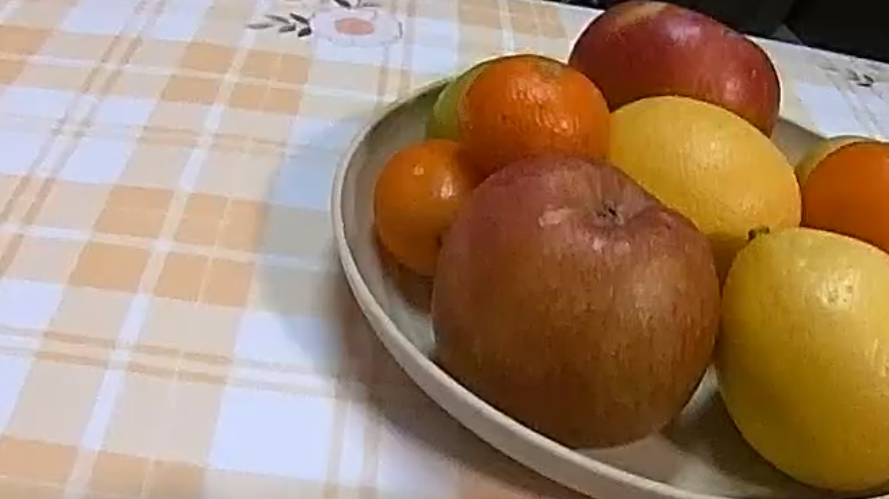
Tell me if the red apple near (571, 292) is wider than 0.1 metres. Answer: No.
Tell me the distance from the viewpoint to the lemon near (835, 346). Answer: 21.0 centimetres.
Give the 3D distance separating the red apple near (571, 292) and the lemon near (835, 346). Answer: 5.9 centimetres.
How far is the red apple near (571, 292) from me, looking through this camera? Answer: 20.6 centimetres.
